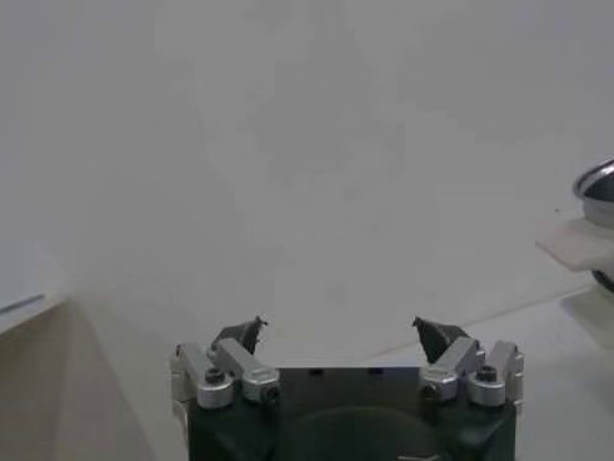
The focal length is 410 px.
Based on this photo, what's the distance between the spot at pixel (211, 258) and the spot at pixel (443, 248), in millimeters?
355
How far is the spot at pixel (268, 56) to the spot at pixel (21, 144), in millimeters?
379
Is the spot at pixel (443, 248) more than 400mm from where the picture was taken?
Yes
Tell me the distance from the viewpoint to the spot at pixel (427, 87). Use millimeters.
577
